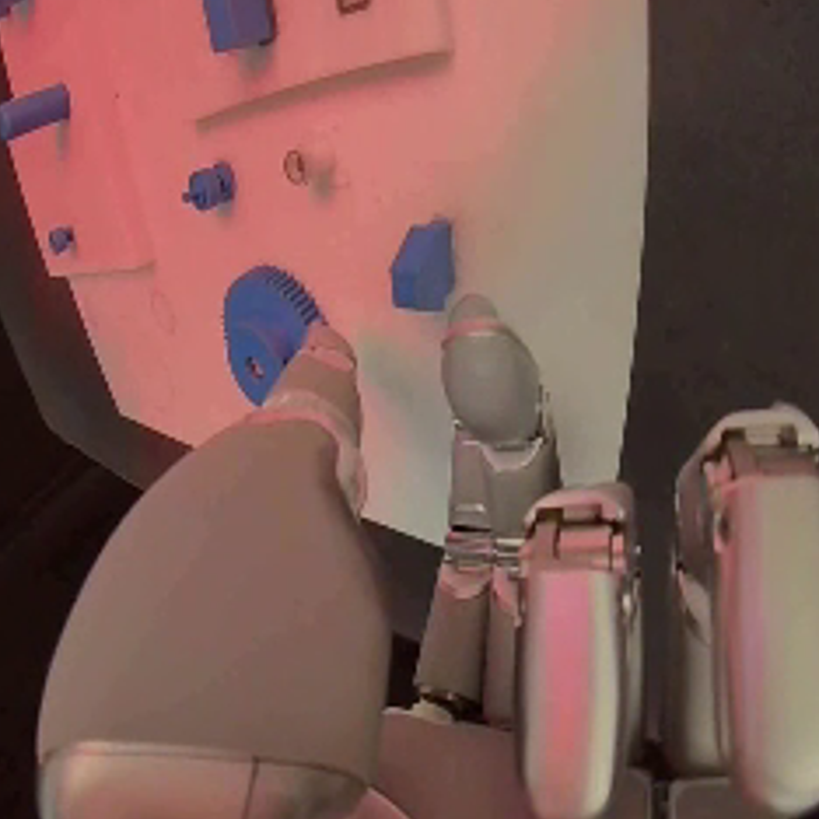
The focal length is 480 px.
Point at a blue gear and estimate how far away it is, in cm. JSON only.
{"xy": [267, 309], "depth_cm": 18.9}
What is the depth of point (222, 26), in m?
0.12
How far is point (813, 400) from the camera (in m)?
0.11
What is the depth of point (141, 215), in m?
0.22
